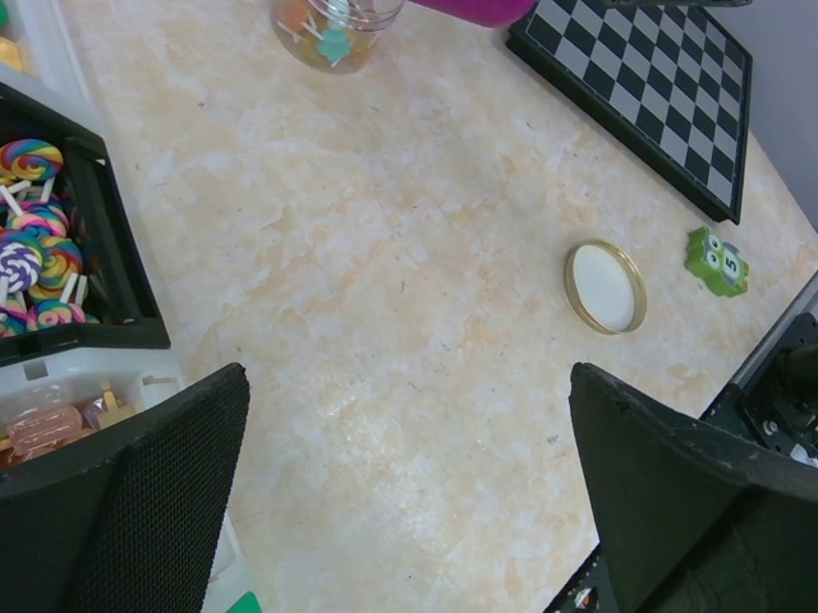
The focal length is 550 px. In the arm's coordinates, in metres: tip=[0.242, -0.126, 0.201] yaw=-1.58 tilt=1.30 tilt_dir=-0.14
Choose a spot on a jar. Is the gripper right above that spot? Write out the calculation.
Jar: pixel (330, 31)
Where the gripper would land: (264, 461)
Gap right in the image ~ 0.008 m
Gap up in the image ~ 0.291 m
Image right, in the arm's axes = (cos(yaw), sin(yaw)) = (cos(-1.58), sin(-1.58)) = (-0.009, -1.000)
Image up, in the arm's axes = (-sin(yaw), cos(yaw)) = (1.000, -0.009)
Move = gap right * image right + gap up * image up = 0.008 * (-0.009, -1.000) + 0.291 * (1.000, -0.009) = (0.291, -0.011) m
New position = tip + move = (0.242, -0.126) + (0.291, -0.011) = (0.533, -0.137) m
Length of the move = sqrt(0.291**2 + (-0.011)**2) = 0.291 m
Lined up (within 0.02 m)? 0.291 >= 0.02, so no
